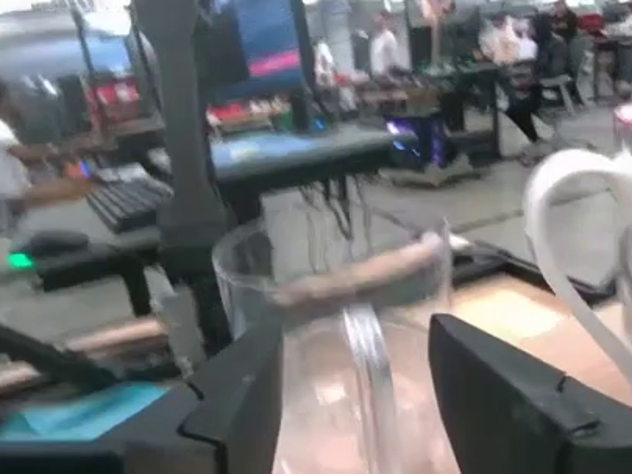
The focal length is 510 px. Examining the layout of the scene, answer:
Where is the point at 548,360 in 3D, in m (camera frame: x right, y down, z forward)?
(0.215, 0.115, 0.470)

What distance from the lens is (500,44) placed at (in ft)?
16.237

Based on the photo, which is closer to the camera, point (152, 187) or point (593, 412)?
point (593, 412)

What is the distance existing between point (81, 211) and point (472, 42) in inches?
185.18

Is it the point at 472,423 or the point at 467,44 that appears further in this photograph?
the point at 467,44

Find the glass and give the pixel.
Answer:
[337,351]

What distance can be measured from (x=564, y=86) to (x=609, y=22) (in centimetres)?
104.2

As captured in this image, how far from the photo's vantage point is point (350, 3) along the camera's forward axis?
187.86 inches

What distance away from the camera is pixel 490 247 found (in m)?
0.714

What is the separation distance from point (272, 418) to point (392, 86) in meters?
5.124

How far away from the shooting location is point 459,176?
4.849 metres

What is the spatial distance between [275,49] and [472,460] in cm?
80.8

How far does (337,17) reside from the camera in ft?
15.711

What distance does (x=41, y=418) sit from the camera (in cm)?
45.6

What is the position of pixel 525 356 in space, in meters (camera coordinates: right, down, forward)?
(0.034, 0.019, 0.082)

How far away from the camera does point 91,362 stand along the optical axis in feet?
1.633

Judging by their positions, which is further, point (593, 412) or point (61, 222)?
point (61, 222)

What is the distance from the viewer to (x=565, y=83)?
473.9 centimetres
